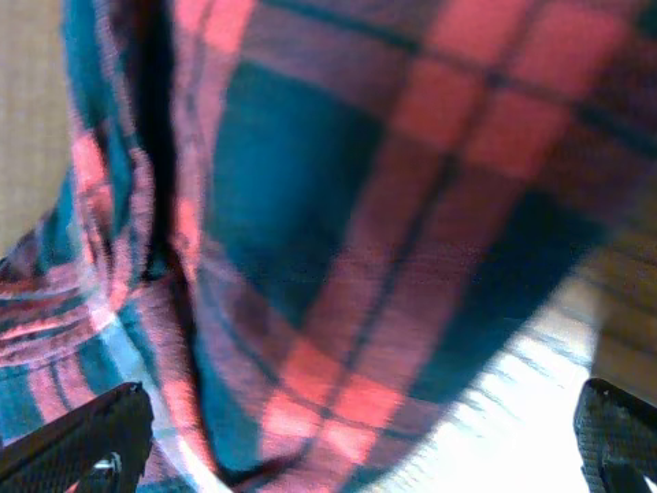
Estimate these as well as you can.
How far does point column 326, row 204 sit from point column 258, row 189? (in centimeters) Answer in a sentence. The vector from point column 258, row 189 to point column 326, row 204 has a length of 1.9 cm.
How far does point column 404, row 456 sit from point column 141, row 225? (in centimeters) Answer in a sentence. The vector from point column 141, row 225 to point column 404, row 456 has a length of 10.3 cm.
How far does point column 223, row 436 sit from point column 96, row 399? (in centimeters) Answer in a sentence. The vector from point column 96, row 399 to point column 223, row 436 has a length of 5.2 cm.
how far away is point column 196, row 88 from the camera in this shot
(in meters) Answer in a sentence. The distance between the lens and point column 196, row 88 is 0.120 m.
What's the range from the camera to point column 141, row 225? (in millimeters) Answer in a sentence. From the lens, point column 141, row 225 is about 134 mm away.
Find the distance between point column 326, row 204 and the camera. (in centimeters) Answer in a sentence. Point column 326, row 204 has a depth from the camera of 10.7 cm.
